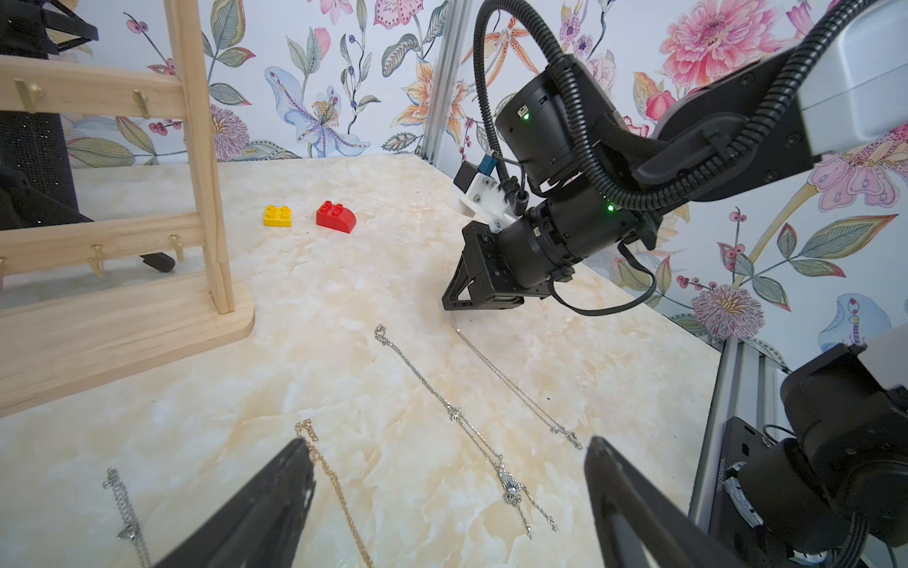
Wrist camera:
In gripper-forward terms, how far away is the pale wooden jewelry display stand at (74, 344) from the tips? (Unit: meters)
The fingertips would draw level with the pale wooden jewelry display stand at (74, 344) after a forward move of 0.122 meters.
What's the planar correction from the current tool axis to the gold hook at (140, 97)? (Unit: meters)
To center the gold hook at (140, 97) on the tool axis, the gripper moves 0.181 meters to the left and 0.092 meters up.
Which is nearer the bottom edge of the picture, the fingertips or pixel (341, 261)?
The fingertips are nearer the bottom of the picture than pixel (341, 261).
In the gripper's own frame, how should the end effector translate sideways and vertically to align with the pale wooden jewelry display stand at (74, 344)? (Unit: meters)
The sideways and vertical offset from the gripper's axis to the pale wooden jewelry display stand at (74, 344) is 0.272 meters to the left and 0.057 meters down.
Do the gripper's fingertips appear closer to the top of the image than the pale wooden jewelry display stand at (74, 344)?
No.
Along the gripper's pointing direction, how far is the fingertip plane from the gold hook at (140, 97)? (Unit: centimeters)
The gold hook at (140, 97) lies ahead of the gripper tips, along the gripper axis, by 14.8 centimeters.
